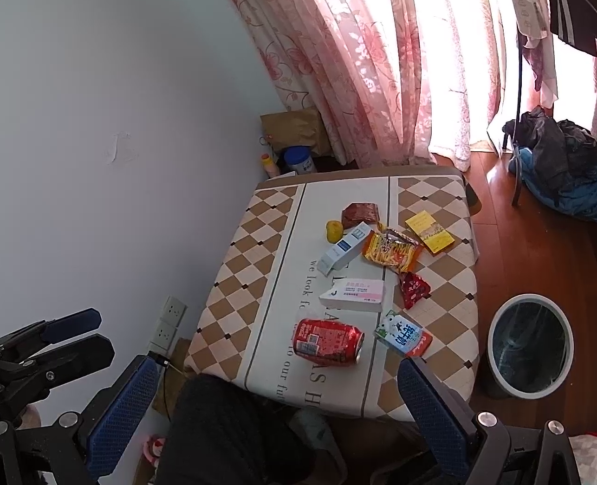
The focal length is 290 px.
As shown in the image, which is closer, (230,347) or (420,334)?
(420,334)

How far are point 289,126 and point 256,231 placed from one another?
835 millimetres

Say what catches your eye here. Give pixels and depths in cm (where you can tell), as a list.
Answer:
- red can (329, 342): 42.8 cm
- white-rimmed bin (496, 331)
- milk carton (403, 338): 40.8 cm

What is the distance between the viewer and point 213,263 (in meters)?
1.112

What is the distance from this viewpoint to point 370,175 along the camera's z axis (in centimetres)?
70.7

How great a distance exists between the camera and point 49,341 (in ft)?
0.508

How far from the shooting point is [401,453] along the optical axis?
617 mm

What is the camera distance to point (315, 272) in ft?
1.928

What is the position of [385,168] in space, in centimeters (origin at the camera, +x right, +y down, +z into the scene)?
(22.3, -19.4, 70.2)

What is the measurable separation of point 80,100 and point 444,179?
1.005 m

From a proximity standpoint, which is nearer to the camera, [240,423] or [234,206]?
[240,423]

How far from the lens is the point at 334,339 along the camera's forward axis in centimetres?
42.5

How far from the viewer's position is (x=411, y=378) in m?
0.094

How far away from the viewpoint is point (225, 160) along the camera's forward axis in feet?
3.864

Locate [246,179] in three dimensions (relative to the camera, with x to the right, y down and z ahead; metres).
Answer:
(-0.239, -0.295, 1.303)

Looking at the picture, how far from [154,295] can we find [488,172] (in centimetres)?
149.5

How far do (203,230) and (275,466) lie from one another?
0.851 metres

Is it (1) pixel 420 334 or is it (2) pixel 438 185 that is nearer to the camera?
(1) pixel 420 334
